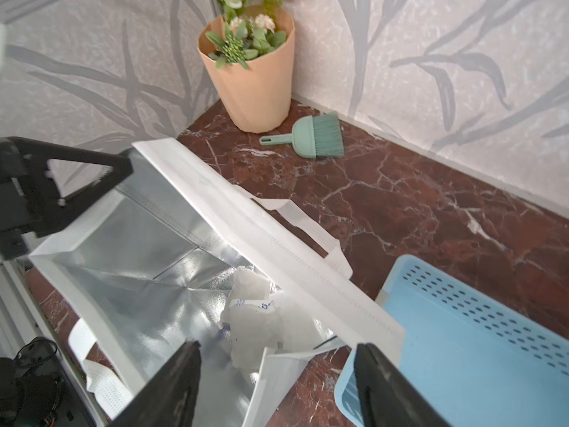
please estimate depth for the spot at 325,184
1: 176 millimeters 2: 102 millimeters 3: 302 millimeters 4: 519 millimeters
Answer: 4
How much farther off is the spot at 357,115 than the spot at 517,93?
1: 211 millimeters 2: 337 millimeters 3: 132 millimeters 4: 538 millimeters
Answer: 1
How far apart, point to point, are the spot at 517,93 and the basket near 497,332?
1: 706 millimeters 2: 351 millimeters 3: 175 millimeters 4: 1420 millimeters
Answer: 2
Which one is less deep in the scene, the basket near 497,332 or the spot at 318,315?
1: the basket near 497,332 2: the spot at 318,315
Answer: 2
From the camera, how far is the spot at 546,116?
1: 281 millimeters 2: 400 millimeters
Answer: 2
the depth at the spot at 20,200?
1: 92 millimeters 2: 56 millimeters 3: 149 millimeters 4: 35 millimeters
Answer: 3
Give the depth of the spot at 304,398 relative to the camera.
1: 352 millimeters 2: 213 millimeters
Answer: 1
